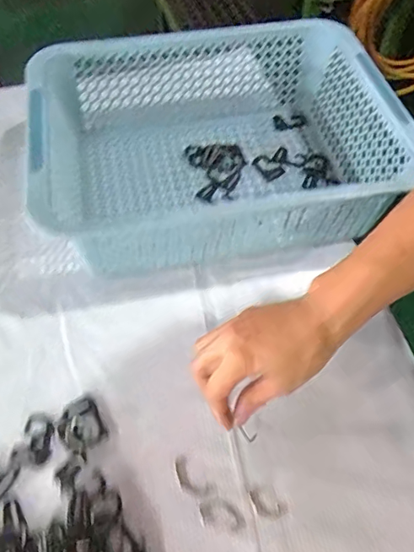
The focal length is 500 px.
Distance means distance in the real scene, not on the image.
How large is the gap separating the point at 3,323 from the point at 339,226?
37.4 centimetres

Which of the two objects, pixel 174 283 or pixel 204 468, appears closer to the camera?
pixel 204 468

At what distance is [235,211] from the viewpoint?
593 millimetres

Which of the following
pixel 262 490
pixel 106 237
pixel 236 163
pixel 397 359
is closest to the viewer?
pixel 262 490

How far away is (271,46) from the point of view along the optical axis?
0.63 metres

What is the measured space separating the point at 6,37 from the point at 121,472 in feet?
2.37

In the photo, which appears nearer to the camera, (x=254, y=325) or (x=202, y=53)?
(x=254, y=325)

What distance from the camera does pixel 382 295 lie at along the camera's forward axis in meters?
0.36

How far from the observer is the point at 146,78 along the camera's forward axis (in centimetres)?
61.9

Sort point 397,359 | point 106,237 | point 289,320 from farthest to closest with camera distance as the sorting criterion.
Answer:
point 106,237 → point 397,359 → point 289,320

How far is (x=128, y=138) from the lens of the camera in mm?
646

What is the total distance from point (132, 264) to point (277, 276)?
15.8cm

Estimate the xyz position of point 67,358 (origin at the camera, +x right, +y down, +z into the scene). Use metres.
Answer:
(-0.135, 0.079, 0.487)

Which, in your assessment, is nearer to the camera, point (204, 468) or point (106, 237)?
point (204, 468)

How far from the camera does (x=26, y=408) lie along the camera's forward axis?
0.46 m

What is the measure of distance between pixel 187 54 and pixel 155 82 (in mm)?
53

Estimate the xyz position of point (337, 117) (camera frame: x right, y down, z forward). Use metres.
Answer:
(0.163, -0.197, 0.621)

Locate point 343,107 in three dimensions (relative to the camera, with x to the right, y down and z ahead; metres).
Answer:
(0.167, -0.206, 0.608)

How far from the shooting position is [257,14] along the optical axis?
5.409 feet

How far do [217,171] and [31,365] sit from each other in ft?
1.04

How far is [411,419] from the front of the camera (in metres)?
0.46

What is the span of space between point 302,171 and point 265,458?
0.35 meters

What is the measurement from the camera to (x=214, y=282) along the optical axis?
539 millimetres
